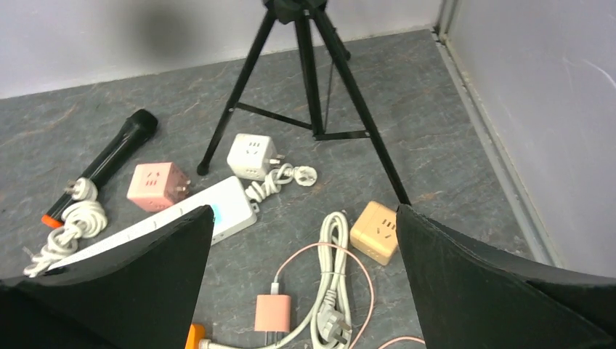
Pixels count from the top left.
Question: How far does the hand need to go straight ahead to be even with the white plug at (x=336, y=331) in mm?
Answer: 7

Question: Does aligning the hand with the white plug at (x=336, y=331) involve moving right?
Answer: yep

